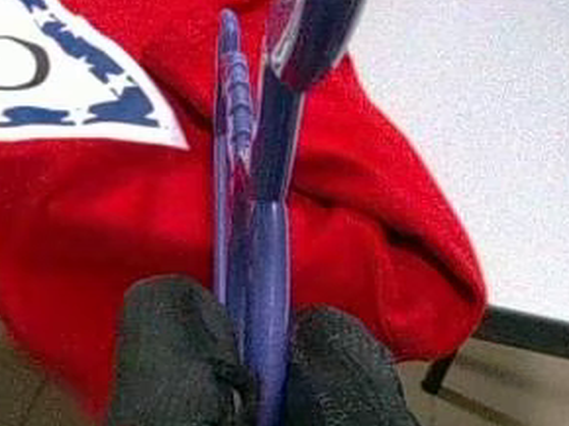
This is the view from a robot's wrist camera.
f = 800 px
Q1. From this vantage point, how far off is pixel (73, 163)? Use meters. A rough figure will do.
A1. around 0.26 meters

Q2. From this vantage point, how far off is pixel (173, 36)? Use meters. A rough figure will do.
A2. around 0.32 meters

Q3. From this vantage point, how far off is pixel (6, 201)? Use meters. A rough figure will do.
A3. around 0.26 meters

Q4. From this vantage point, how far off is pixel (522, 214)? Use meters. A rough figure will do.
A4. around 0.33 meters

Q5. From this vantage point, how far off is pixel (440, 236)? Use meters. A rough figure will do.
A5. around 0.27 meters

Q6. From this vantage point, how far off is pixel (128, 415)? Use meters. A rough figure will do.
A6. around 0.07 meters

